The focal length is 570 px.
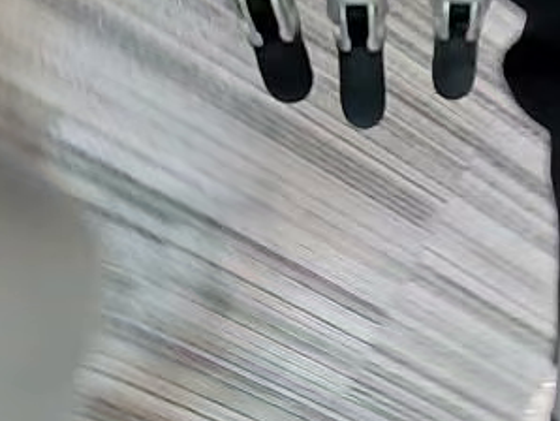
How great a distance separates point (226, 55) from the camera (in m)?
0.557

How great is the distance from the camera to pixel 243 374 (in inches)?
21.41

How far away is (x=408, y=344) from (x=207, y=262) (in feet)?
0.683

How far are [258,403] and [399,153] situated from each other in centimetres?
27.3

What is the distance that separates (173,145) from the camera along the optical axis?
547mm

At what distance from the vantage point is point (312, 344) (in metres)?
0.550

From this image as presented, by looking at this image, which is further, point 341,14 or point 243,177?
point 243,177

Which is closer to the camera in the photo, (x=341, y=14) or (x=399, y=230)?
(x=341, y=14)

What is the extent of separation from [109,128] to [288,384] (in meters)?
0.276

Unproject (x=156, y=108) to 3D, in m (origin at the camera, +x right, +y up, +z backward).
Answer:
(-0.103, 0.090, -0.547)

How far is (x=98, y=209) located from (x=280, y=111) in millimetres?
178

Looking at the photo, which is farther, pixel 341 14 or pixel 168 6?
pixel 168 6

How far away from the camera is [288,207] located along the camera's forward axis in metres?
0.554

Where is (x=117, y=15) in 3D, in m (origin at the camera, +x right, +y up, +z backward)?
(-0.135, 0.169, -0.549)

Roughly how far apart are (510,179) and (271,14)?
19.11 inches

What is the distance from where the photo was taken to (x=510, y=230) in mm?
574

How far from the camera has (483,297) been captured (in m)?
0.567

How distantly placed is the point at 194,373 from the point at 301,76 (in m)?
0.405

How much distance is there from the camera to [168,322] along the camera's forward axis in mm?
540

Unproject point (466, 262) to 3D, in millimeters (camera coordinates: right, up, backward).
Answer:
(192, -54, -568)

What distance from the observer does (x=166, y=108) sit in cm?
54.8
